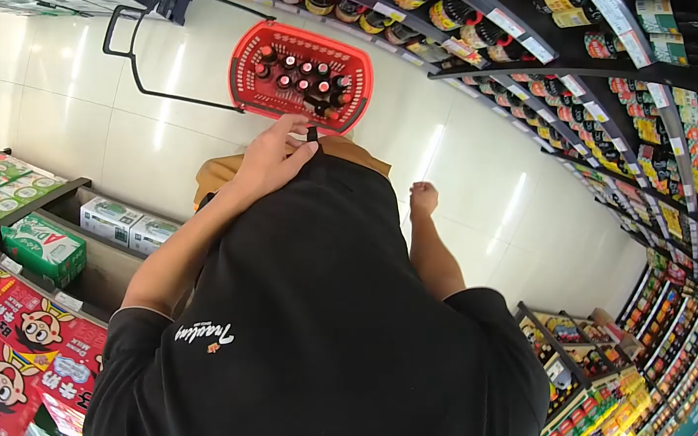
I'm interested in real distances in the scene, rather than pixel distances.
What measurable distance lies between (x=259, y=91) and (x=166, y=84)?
47.1 cm

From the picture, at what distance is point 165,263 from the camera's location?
12.91 inches

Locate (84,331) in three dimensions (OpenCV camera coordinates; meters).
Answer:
(-0.631, 0.300, 0.489)

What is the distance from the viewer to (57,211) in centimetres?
82.0

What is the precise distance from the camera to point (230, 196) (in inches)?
14.86

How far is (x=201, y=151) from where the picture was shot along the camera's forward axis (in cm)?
120.6

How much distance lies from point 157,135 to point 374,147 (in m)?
0.975

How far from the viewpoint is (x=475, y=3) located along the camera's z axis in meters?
0.479

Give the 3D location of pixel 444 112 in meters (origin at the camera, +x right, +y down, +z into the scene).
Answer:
(0.484, -0.504, 1.371)

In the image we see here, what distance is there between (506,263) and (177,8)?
7.155 feet

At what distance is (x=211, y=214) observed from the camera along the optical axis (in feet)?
1.189

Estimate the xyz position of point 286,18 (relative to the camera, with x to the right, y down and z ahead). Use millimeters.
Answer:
(-227, -820, 1030)

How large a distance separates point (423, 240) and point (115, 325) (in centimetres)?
52.1

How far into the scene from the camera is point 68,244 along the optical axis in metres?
0.684

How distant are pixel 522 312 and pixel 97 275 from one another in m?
2.370

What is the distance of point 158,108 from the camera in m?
1.060

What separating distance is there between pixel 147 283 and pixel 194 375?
0.194 m

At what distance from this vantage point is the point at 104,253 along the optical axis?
782 mm
